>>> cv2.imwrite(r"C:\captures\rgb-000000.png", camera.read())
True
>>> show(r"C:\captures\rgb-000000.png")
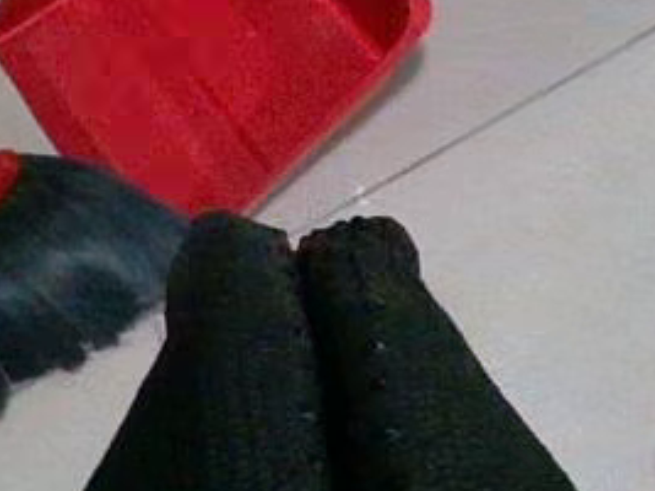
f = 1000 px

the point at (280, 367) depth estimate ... 0.070 m.
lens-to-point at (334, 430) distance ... 0.071 m.
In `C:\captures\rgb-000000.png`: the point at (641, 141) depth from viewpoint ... 0.681 m.
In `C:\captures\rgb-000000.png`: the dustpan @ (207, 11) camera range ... 0.717 m.
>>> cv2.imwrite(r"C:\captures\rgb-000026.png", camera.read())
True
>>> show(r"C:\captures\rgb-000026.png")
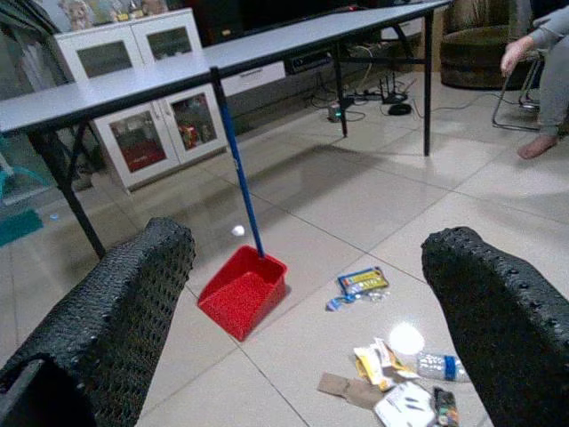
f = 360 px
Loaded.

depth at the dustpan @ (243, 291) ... 1.213 m.
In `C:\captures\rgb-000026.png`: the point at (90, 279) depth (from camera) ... 0.067 m.
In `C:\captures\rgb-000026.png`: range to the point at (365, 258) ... 1.258 m.
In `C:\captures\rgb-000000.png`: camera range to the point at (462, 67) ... 0.697 m.
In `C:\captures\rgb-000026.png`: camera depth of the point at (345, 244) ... 1.343 m.
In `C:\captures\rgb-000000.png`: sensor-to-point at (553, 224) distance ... 0.674 m.
